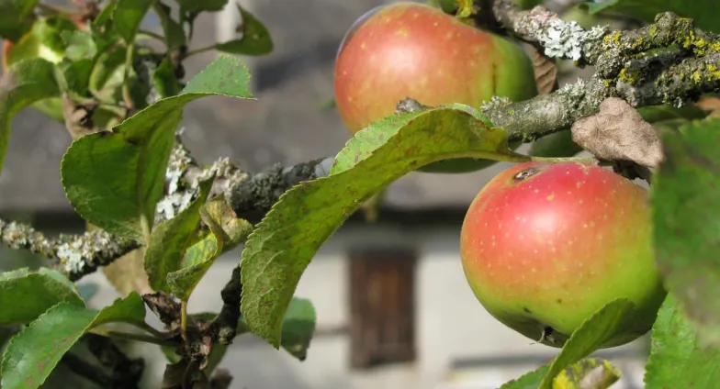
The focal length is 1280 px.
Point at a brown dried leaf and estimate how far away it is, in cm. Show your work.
Location: (618, 134)
Endpoints: (578, 120), (661, 150)
Size in pixels = √((661 - 578)² + (150 - 120)²) = 88 px
Actual size ≈ 3.1 cm
Depth = focal length × actual size / size in pixels = 1280 × 3.1 / 88 = 45.1 cm
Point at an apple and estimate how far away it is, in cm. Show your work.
Location: (561, 250)
Endpoints: (462, 227), (658, 272)
Size in pixels = √((658 - 462)² + (272 - 227)²) = 201 px
Actual size ≈ 7.0 cm
Depth = focal length × actual size / size in pixels = 1280 × 7.0 / 201 = 44.6 cm
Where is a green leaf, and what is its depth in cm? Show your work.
Location: (345, 195)
Endpoints: (243, 286), (469, 107)
Size in pixels = √((469 - 243)² + (286 - 107)²) = 288 px
Actual size ≈ 9.8 cm
Depth = focal length × actual size / size in pixels = 1280 × 9.8 / 288 = 43.6 cm
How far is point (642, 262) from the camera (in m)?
0.433
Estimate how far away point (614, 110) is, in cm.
45.3
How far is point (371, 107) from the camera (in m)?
0.560
